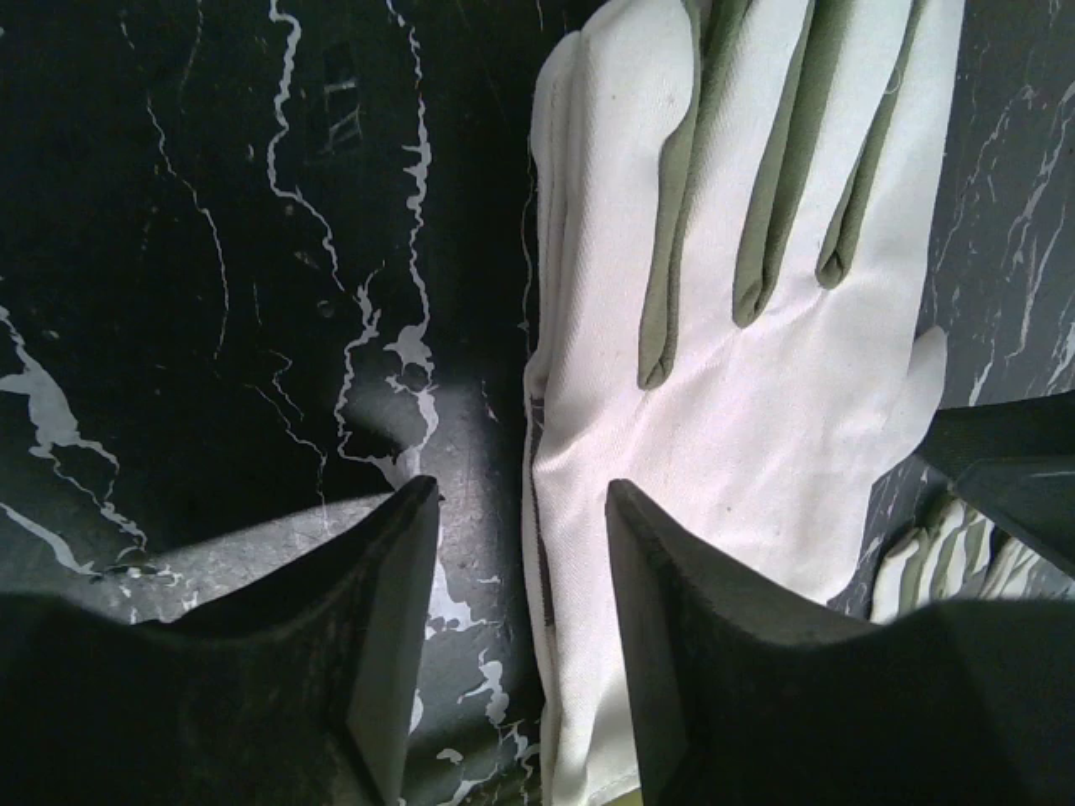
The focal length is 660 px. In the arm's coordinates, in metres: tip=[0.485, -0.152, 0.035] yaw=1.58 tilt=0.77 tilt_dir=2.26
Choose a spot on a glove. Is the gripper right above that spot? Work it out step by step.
Glove: at (739, 336)
Where the gripper would land: (477, 461)
Offset right in the image ≈ 0.071 m
Offset up in the image ≈ 0.023 m
Image right, in the arm's axes = (cos(yaw), sin(yaw)) = (cos(1.58), sin(1.58)) = (-0.009, 1.000)
Image up, in the arm's axes = (-sin(yaw), cos(yaw)) = (-1.000, -0.009)
Move = offset right × image right + offset up × image up = 0.071 × (-0.009, 1.000) + 0.023 × (-1.000, -0.009) = (-0.024, 0.071) m
New position = tip + move = (0.485, -0.152) + (-0.024, 0.071) = (0.461, -0.081) m
Length of the move = √((-0.024)² + 0.071²) = 0.075 m
Lined up (within 0.02 m)? 0.075 ≥ 0.02, so no
